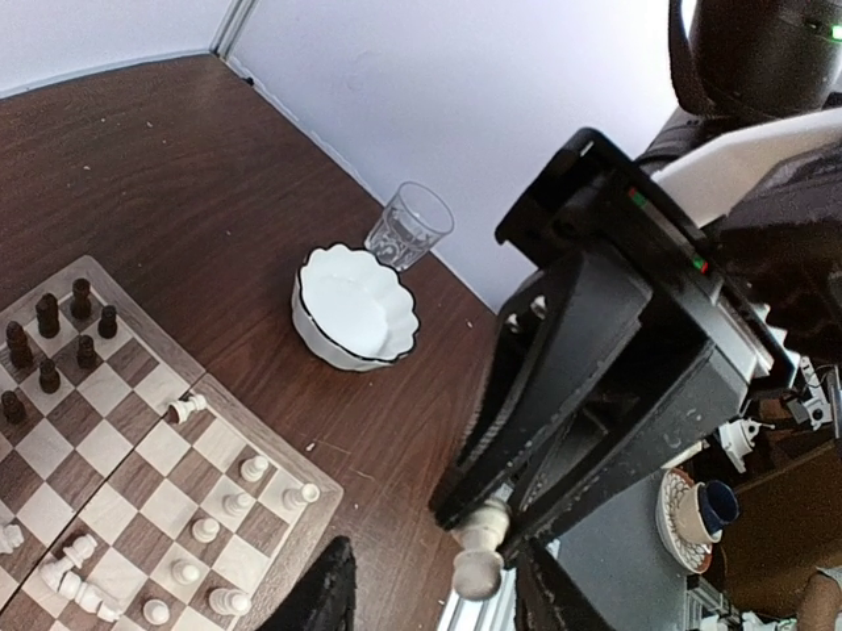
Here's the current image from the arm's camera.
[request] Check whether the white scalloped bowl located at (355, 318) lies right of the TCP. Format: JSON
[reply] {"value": false}
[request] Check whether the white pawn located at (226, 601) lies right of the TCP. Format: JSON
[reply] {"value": false}
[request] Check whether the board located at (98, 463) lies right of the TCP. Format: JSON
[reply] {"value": false}
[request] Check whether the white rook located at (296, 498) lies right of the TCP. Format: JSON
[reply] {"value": false}
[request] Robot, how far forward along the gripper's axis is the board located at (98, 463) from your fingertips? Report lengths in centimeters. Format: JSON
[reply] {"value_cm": 10}
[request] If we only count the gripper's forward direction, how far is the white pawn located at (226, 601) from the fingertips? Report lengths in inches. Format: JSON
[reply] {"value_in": 3}
